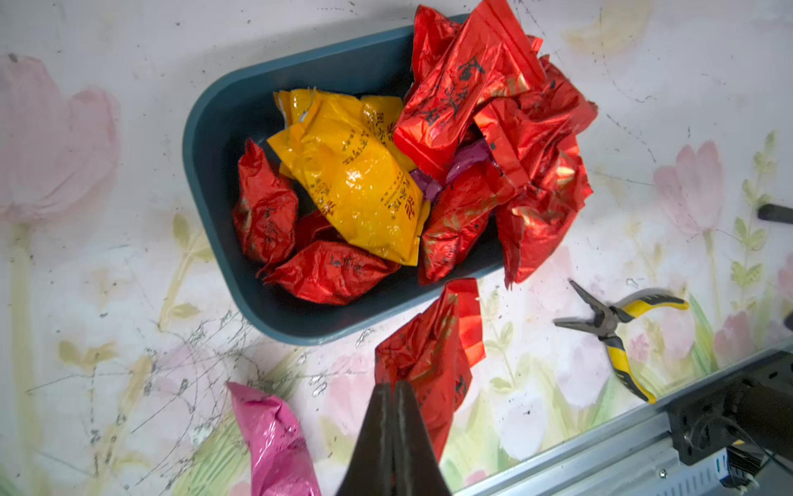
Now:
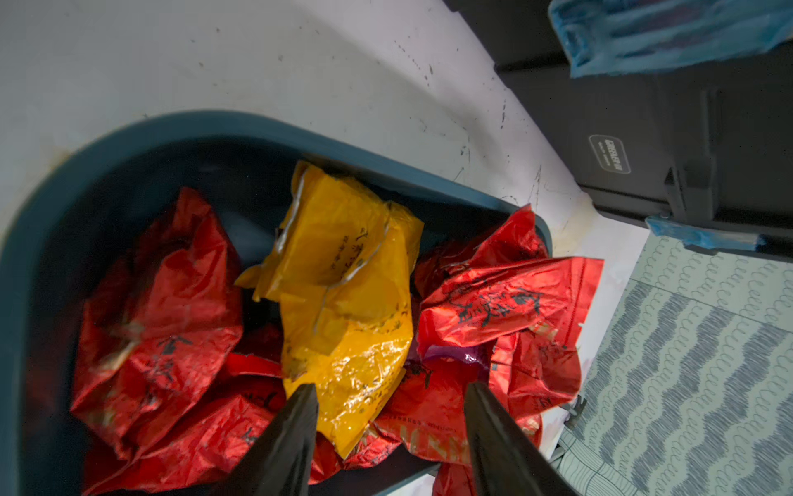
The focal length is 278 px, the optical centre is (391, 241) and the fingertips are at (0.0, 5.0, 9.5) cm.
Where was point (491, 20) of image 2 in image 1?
out of view
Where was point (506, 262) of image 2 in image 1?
[439, 58]
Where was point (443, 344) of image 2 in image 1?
[441, 150]
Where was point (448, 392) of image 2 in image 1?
[470, 180]
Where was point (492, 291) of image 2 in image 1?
[445, 88]
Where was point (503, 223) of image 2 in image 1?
[416, 35]
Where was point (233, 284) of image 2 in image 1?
[278, 173]
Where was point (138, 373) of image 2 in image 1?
[261, 232]
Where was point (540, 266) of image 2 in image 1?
[459, 37]
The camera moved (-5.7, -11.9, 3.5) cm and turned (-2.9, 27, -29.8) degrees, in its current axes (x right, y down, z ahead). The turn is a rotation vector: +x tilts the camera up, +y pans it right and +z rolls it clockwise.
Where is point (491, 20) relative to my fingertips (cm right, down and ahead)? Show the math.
Match in image 1: out of view, so can't triangulate
Depth ≈ 16.0 cm
Right of the camera ≈ 5.8 cm
Down from the camera ≈ -11.9 cm
Offset = (right, down, depth) - fingertips = (5.8, -11.9, 16.0) - (0.0, 5.0, 9.5) = (5.8, -16.9, 6.5) cm
Between the fingers? no
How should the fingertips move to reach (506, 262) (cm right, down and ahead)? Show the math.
Match in image 1: (439, 58)
Lens distortion: small
Without the rotation = (439, 58) rotated by (2.9, -27, 29.8) degrees = (400, 62)
Disparity in y = 62 - 262 = -200 px
Pixels from centre = 62 - 241 = -179 px
Depth = (focal length · move down - pixels from centre · move ahead) / disparity = (278 · (-11.9) - (-179) · 3.5) / (-200) = (-3308.2 - (-626.5)) / (-200) = -2681.7 / (-200) = 13.4 cm
Right of the camera = (x - centre x) · depth / focal length = (506 - 391) · 13.4 / 278 = 5.5 cm
Down from the camera = (y - centre y) · depth / focal length = (262 - 241) · 13.4 / 278 = 1.0 cm
Offset = (right, down, depth) - fingertips = (5.5, 1.0, 13.4) - (0.0, 5.0, 9.5) = (5.5, -4.0, 3.9) cm
Between the fingers? no
